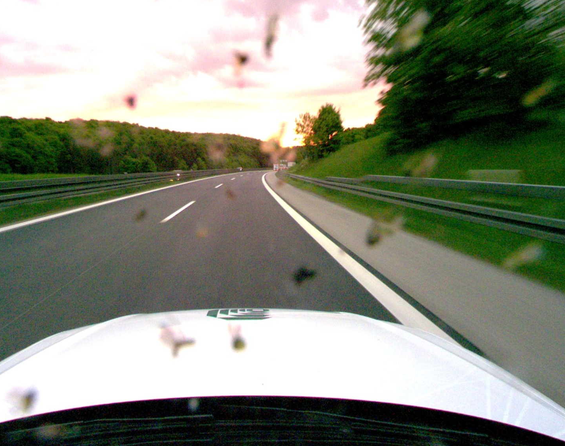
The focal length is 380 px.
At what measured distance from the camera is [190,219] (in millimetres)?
11300

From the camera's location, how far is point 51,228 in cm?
920

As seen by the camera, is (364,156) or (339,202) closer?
(339,202)

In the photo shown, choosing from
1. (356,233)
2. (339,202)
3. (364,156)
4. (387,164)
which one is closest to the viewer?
(356,233)

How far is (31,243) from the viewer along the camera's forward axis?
7379 mm

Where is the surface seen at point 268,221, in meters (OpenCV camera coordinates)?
(-0.45, -0.08, 10.99)

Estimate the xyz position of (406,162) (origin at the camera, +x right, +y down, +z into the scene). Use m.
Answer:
(6.74, -3.43, 22.04)

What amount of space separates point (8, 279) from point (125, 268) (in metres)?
1.57

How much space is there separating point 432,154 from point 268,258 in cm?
1659

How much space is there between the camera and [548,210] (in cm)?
1032

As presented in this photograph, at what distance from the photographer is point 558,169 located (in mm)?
11690

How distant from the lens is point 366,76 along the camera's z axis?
26937 mm

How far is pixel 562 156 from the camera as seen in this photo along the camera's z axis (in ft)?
40.5

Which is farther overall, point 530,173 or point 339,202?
point 339,202

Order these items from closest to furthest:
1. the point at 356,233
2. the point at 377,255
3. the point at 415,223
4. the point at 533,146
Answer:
the point at 377,255
the point at 356,233
the point at 415,223
the point at 533,146

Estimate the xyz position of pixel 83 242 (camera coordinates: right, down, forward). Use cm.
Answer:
(-413, 41, 758)

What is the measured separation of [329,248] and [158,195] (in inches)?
604

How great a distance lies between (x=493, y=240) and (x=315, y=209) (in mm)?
7178

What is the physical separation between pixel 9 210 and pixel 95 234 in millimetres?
5117

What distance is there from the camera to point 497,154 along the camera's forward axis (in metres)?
15.3

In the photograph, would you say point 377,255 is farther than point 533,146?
No

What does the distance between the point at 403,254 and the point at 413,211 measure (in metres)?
4.01

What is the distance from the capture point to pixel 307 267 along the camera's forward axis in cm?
612
